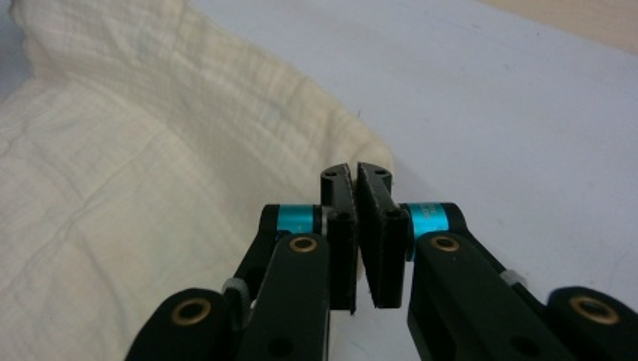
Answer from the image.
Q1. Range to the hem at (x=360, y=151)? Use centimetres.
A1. 14.9

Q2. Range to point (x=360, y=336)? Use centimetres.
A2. 13.5

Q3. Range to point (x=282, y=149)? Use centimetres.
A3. 16.9

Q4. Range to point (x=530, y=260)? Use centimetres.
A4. 13.8

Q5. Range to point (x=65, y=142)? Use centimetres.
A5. 21.0

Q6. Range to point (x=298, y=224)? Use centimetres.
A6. 8.4

